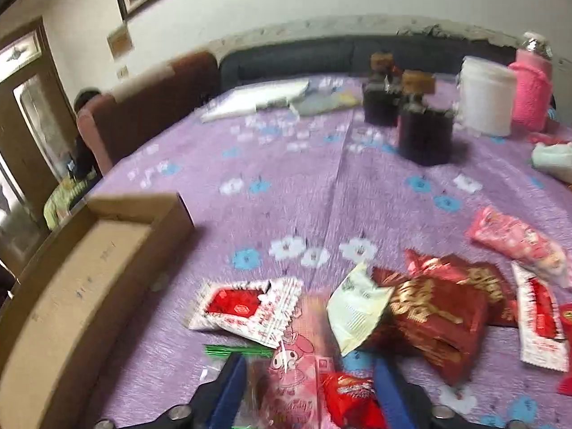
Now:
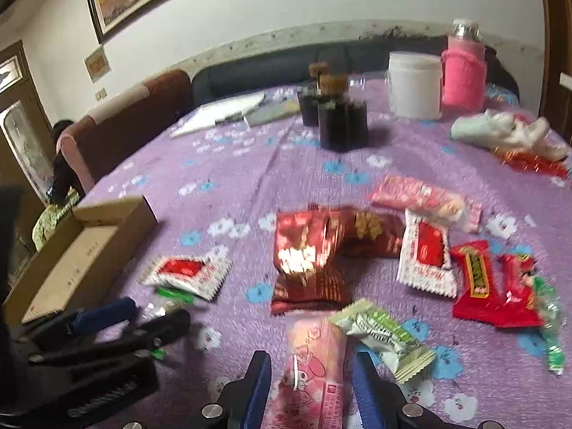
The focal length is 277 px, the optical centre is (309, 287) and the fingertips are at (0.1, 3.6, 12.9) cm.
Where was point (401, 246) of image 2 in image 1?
[517, 312]
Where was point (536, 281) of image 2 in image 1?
out of view
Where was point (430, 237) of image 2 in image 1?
[543, 300]
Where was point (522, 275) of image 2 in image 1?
out of view
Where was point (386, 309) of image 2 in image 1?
[502, 385]
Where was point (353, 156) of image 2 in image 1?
[438, 173]
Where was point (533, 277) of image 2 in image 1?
out of view
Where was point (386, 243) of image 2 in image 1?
[503, 308]
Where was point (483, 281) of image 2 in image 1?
out of view
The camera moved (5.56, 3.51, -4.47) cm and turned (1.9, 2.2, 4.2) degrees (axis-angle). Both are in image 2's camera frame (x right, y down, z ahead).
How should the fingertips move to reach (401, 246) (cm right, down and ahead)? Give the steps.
Match in image 1: (517, 312)
Lens distortion: too large to triangulate
Depth by eye ≈ 17.6 cm
Right of the camera ≈ 6.1 cm
Down from the camera ≈ -2.8 cm
Offset = (right, down, depth) - fingertips = (6.1, -2.8, 17.6) - (0.1, 3.6, 12.9) = (6.0, -6.4, 4.7) cm
Is that point where the fingertips would close? no
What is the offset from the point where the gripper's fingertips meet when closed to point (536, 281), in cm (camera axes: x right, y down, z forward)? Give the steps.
Match in image 1: out of view, so can't triangulate
Depth by eye ≈ 13.3 cm
Right of the camera ≈ 14.7 cm
Down from the camera ≈ -0.4 cm
Offset = (right, down, depth) - fingertips = (14.7, -0.4, 13.3) - (0.1, 3.6, 12.9) = (14.6, -4.0, 0.4) cm
Is that point where the fingertips would close? no
